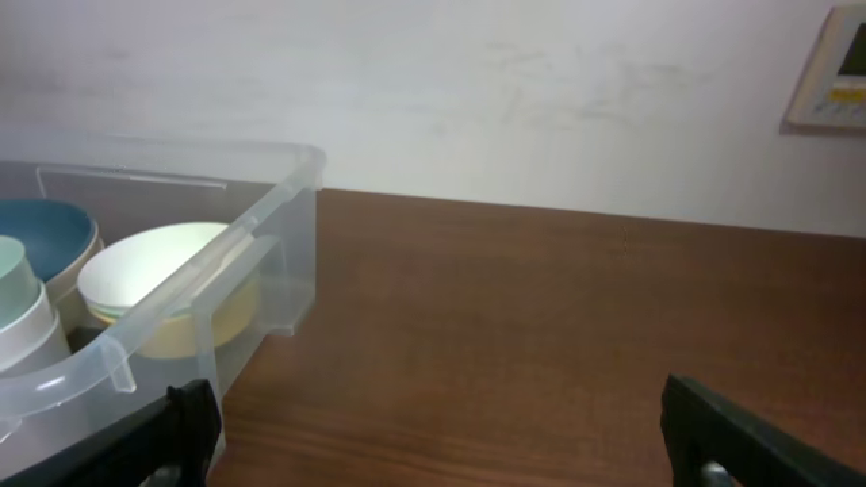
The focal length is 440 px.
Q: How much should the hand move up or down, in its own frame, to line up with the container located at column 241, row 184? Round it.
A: down by 4 cm
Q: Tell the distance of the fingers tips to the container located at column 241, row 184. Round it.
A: 35 cm
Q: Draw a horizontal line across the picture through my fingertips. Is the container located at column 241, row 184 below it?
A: no
